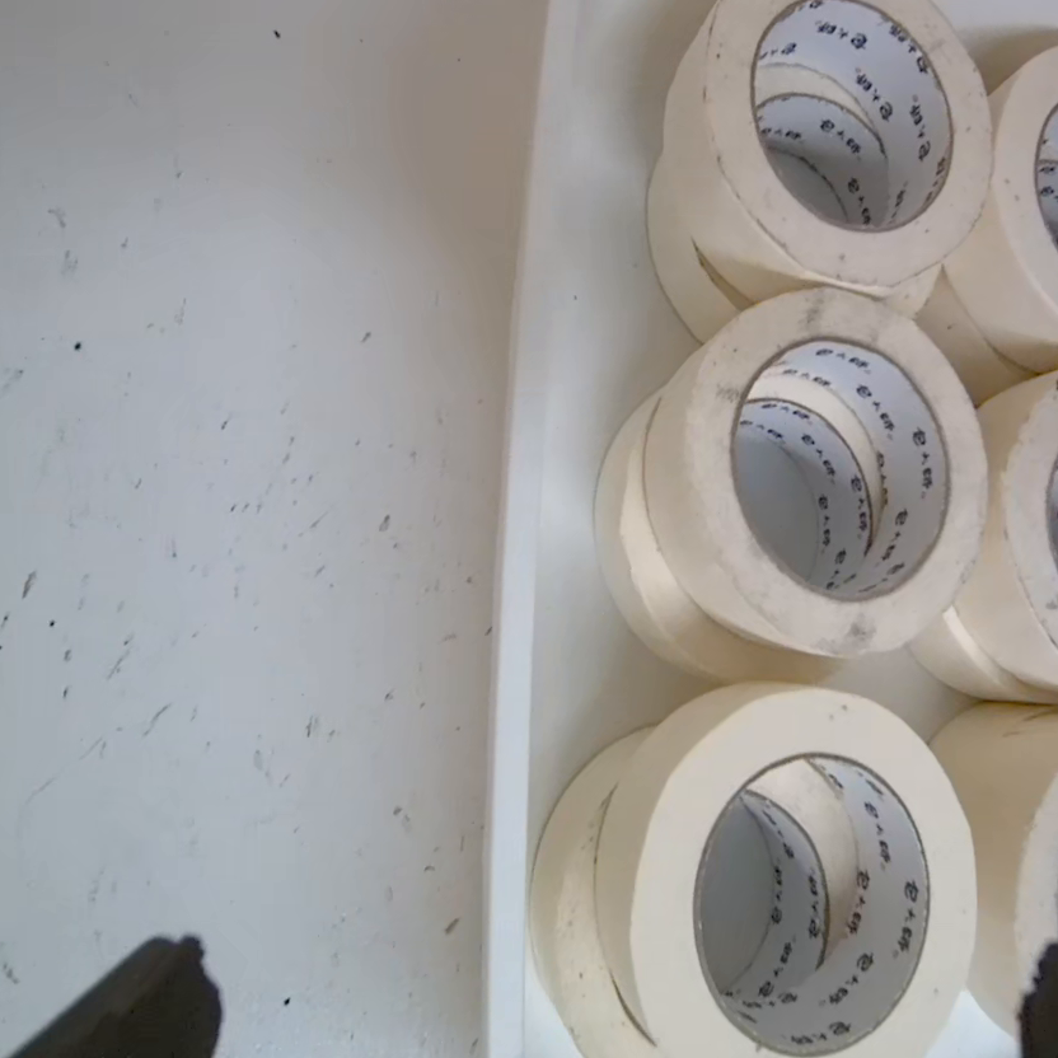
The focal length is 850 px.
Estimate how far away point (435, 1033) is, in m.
0.284
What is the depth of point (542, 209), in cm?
23.5
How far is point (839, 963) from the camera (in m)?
0.282
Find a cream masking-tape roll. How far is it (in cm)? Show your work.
Pixel: (800, 1040)
Endpoints: (597, 906), (973, 906)
Span in pixels = 973 - 597 = 376 px
True span: about 12.0 cm
Depth = focal length * true span / span in pixels = 850 * 12.0 / 376 = 27.1 cm
